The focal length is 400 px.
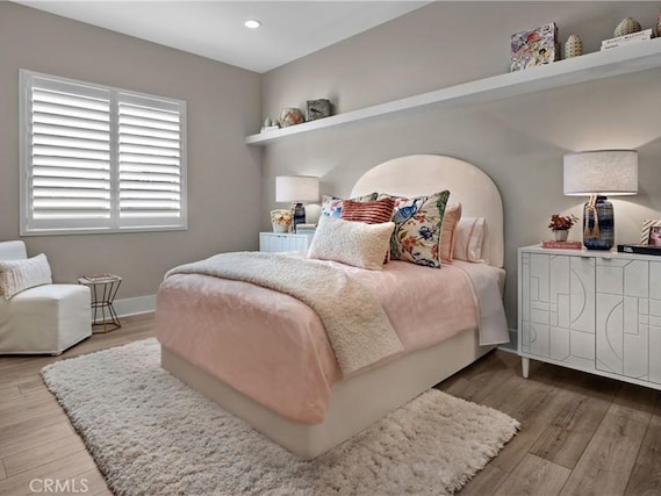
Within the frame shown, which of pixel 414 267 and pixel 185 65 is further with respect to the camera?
pixel 185 65

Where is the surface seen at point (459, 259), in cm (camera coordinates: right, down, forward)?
(94, 8, 290)

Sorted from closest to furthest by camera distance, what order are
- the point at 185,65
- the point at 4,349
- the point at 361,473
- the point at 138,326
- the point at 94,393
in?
1. the point at 361,473
2. the point at 94,393
3. the point at 4,349
4. the point at 138,326
5. the point at 185,65

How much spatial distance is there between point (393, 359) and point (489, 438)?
52 centimetres

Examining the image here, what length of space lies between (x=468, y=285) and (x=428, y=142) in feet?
4.70

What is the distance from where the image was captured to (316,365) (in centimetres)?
153

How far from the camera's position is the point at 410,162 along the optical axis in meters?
3.41

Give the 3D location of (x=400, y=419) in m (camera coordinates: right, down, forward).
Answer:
(0.33, 0.82, 1.90)

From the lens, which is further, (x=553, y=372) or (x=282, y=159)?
(x=282, y=159)

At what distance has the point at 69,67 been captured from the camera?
360 centimetres

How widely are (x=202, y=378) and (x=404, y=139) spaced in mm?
2547

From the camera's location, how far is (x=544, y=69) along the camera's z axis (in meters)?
2.47

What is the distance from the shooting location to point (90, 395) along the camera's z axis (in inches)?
86.5

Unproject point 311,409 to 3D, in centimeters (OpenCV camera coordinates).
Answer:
(-7, 61, 152)

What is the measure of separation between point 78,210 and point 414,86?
322cm

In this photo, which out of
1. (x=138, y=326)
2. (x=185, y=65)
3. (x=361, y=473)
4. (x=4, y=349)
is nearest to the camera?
(x=361, y=473)

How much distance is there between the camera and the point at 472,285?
8.24ft

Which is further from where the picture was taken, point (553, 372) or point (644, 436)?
point (553, 372)

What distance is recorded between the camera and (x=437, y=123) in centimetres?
331

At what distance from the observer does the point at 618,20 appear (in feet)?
7.79

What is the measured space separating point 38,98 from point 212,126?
1.62 metres

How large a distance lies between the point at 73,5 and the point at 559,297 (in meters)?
4.27

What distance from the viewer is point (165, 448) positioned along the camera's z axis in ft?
5.53
